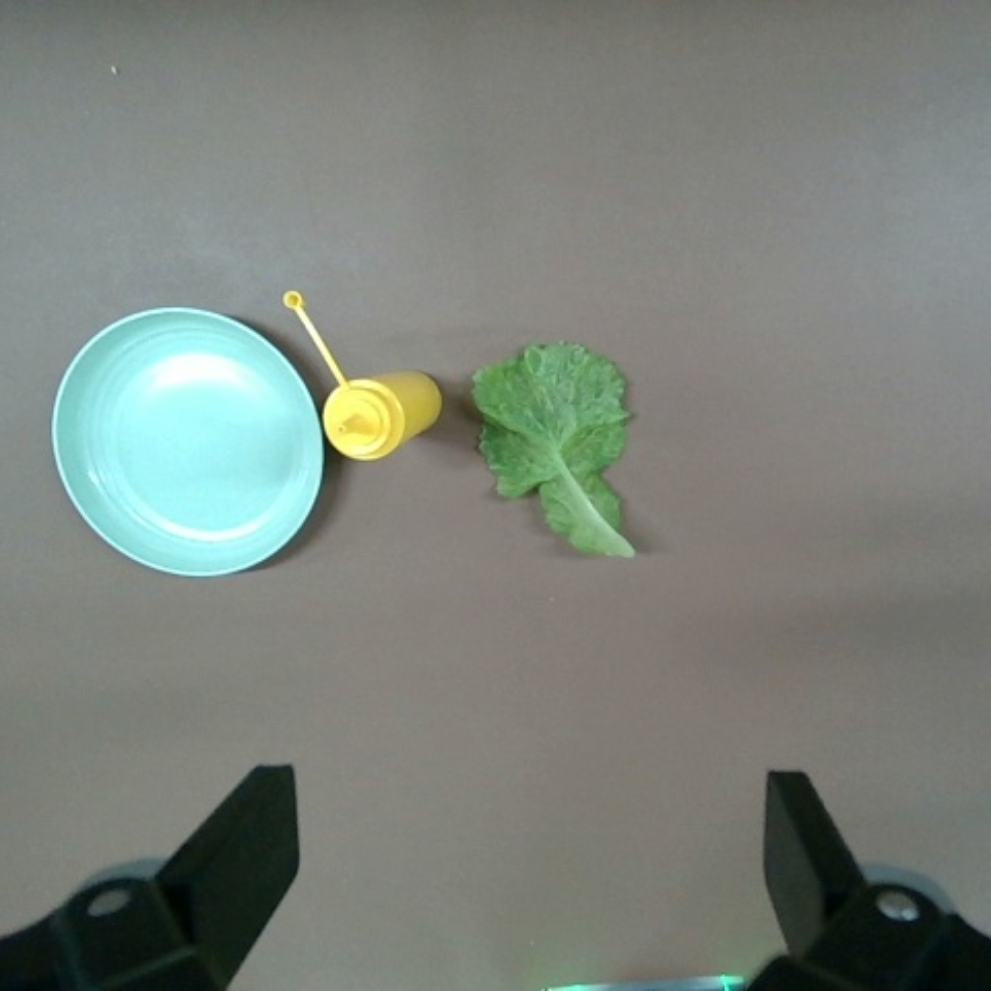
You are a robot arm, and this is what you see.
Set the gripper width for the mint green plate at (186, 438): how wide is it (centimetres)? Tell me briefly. Roughly 19.9 cm.
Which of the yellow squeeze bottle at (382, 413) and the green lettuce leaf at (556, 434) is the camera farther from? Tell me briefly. The green lettuce leaf.
